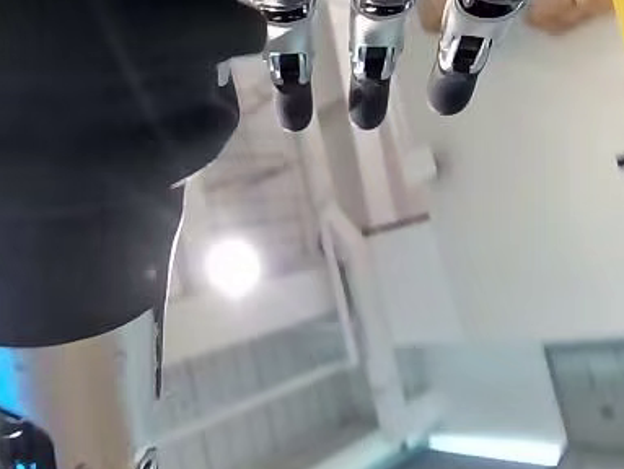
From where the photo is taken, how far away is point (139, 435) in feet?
0.210

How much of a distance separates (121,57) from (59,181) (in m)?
0.013

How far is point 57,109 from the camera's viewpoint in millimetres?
45

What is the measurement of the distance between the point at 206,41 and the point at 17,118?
19mm

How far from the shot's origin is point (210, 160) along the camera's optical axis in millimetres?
57

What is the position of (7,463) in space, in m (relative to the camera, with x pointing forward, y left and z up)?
(0.054, 0.034, -0.025)

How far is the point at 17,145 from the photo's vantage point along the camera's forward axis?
4.1 centimetres

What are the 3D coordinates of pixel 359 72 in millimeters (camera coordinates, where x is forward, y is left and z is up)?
(189, -18, 62)

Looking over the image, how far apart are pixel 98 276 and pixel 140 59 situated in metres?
0.022

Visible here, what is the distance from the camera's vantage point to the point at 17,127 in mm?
42

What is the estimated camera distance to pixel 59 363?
0.169ft

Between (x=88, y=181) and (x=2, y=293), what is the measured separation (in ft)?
0.045

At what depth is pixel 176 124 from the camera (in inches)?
1.85

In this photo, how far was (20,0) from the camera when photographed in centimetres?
4.0

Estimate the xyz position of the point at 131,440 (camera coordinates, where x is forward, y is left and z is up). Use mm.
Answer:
(61, 23, -26)

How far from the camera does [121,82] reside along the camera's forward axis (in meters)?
0.047
